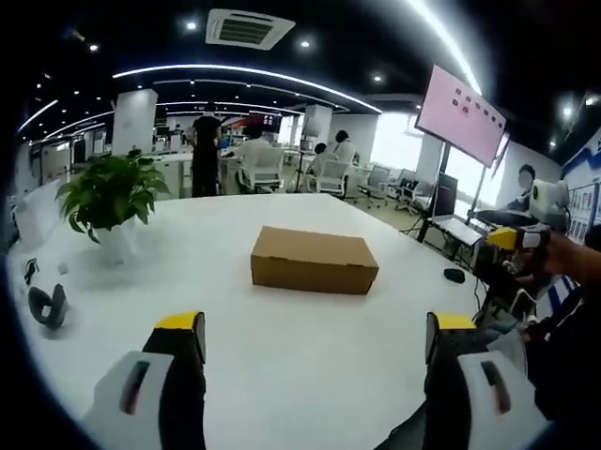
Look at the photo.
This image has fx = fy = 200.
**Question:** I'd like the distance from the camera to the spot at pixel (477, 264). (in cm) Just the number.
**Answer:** 148.2

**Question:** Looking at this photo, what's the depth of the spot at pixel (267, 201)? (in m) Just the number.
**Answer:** 1.050

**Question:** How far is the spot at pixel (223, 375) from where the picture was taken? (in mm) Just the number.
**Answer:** 233

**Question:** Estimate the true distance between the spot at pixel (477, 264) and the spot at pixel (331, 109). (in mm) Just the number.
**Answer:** 6409

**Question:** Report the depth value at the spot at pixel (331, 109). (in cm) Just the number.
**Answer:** 593.7

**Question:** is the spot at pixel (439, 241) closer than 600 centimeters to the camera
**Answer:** yep

